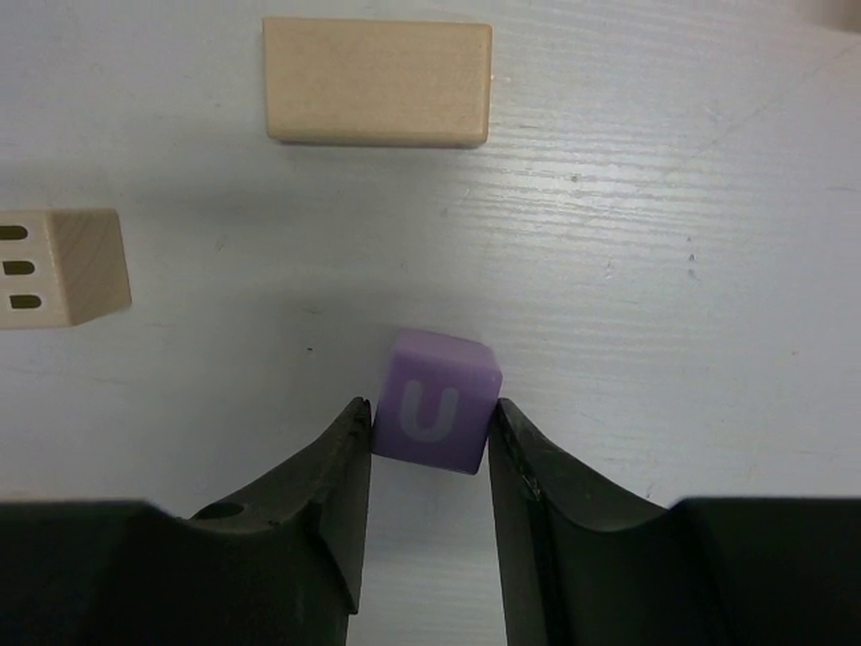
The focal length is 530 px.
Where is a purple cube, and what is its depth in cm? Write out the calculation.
Pixel: (444, 361)
Endpoints: (382, 387), (489, 414)
Size in pixels = sqrt((489 - 382)**2 + (414 - 387)**2) = 110 px
True size ~ 2.8 cm
Depth = focal length * true size / size in pixels = 530 * 2.8 / 110 = 13.5 cm
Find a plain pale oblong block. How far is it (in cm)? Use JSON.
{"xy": [377, 81], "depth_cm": 13.4}
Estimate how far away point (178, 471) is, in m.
0.174
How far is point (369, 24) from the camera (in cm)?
13.1
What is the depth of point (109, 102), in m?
0.148
